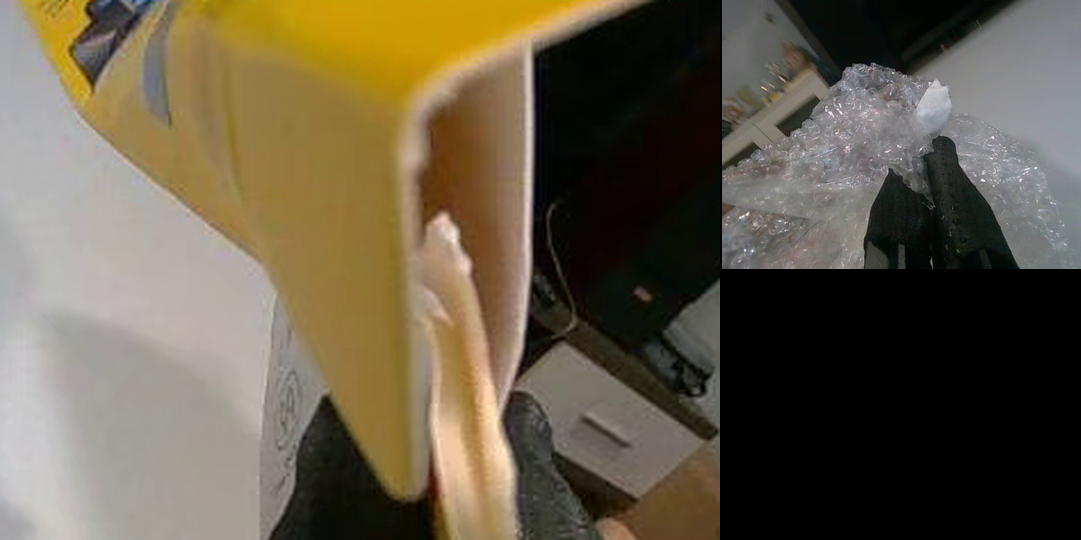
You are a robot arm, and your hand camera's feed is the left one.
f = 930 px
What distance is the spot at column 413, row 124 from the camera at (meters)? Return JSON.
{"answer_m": 0.066}
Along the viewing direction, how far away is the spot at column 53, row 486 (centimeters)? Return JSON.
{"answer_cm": 25.9}
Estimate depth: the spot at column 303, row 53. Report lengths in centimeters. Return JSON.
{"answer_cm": 7.7}
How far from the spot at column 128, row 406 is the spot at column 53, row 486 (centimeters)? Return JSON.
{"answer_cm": 5.7}
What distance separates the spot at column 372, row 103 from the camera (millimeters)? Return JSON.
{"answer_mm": 68}
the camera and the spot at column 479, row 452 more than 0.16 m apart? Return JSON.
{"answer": false}
